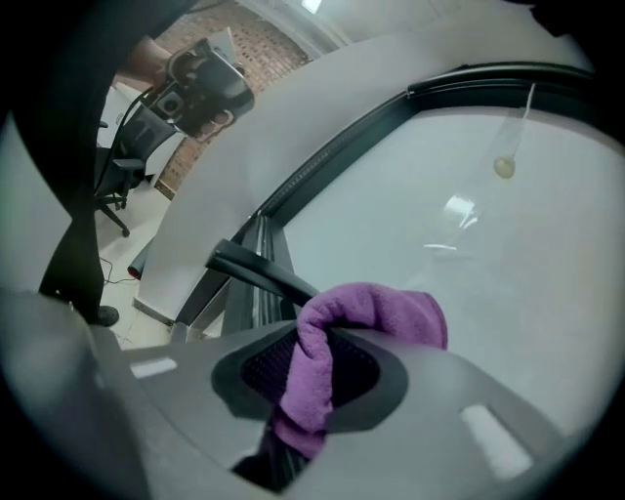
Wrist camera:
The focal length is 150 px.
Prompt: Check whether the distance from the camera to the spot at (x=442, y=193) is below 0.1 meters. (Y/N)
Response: N

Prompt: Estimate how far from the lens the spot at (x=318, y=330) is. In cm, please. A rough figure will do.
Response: It's roughly 9 centimeters from the lens.

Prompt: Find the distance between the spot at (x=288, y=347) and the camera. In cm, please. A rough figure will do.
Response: 9 centimeters or so.

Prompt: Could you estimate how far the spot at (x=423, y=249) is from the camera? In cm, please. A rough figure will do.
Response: Roughly 16 centimeters.

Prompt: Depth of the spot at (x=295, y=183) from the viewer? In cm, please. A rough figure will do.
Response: I'd say 44 centimeters.

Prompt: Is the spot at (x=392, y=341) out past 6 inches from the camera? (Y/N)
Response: N

